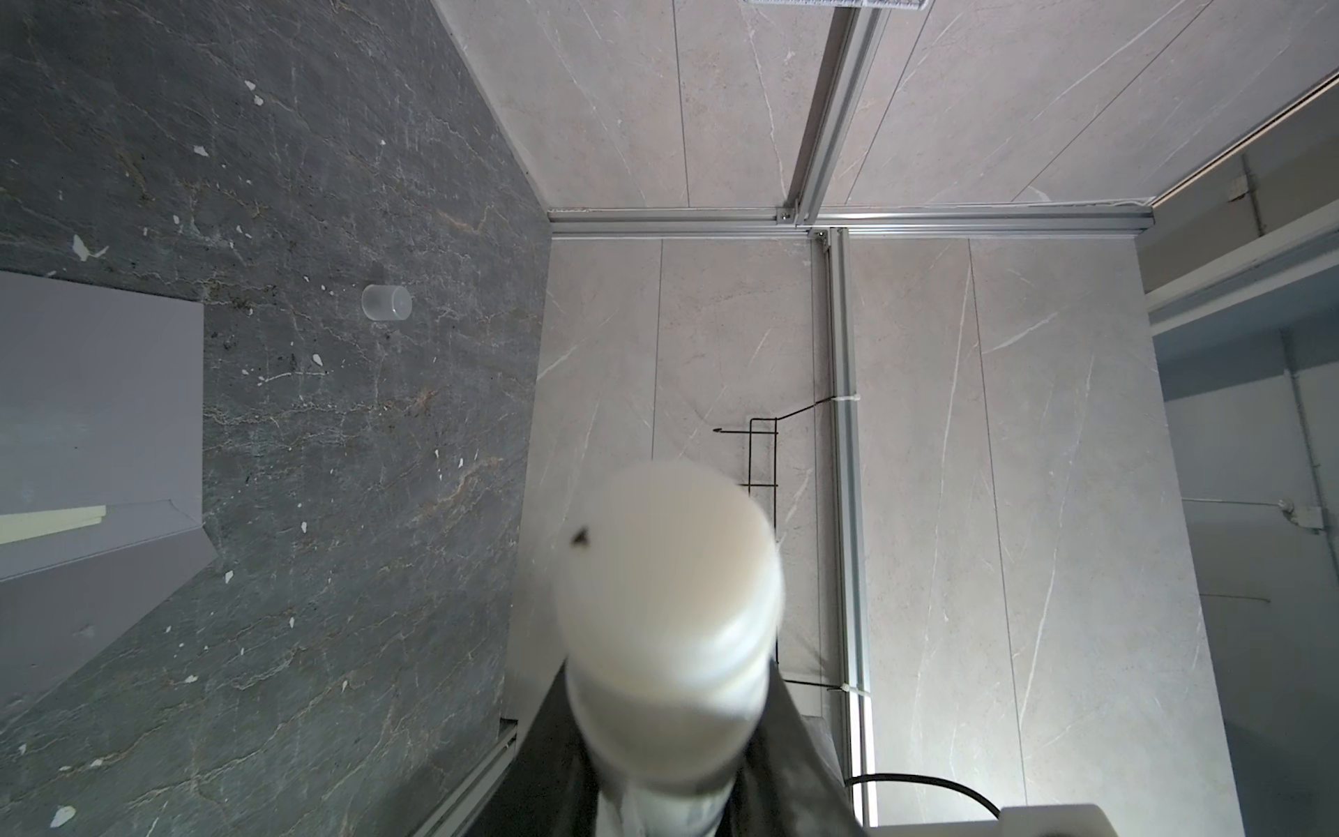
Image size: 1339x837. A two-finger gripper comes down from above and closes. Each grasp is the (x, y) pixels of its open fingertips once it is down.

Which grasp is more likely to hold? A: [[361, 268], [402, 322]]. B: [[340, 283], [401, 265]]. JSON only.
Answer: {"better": "A", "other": "slips"}

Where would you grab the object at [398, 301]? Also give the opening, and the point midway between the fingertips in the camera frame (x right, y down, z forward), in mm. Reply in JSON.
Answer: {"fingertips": [[377, 271], [383, 334]], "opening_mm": 46, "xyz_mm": [-228, -69, 370]}

